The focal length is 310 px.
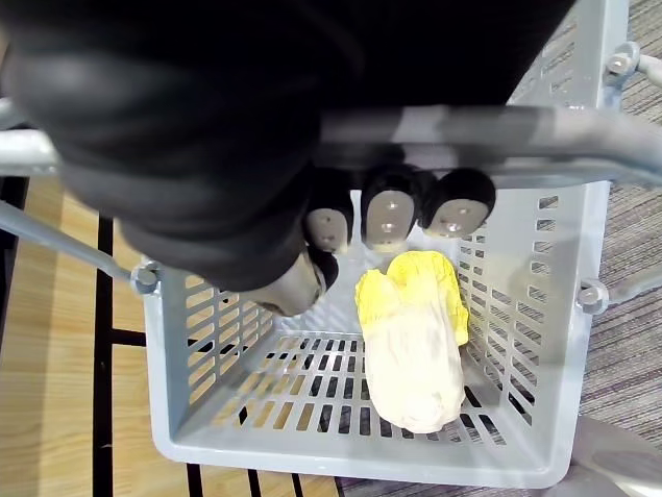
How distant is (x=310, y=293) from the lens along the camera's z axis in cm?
10.3

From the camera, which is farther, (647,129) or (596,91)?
(596,91)

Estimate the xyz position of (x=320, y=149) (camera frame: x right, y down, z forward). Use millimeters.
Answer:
(-2, -21, 67)

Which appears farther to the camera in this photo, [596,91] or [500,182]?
[596,91]

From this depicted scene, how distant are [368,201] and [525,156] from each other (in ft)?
0.11

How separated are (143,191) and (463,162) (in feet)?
0.21

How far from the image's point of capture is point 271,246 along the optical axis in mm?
65

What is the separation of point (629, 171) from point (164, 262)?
101mm

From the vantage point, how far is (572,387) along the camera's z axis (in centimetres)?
17.6

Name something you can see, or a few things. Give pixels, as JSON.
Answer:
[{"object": "pale grey slotted plastic basket", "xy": [212, 348]}]

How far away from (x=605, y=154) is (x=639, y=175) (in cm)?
1.6

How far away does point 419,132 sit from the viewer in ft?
0.20

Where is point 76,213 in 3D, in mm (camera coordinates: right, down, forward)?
(-232, -32, 281)

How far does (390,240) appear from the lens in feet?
0.32

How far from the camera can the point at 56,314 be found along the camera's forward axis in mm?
220

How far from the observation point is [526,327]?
210mm

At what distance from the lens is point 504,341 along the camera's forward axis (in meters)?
0.24

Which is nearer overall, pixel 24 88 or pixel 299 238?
pixel 24 88
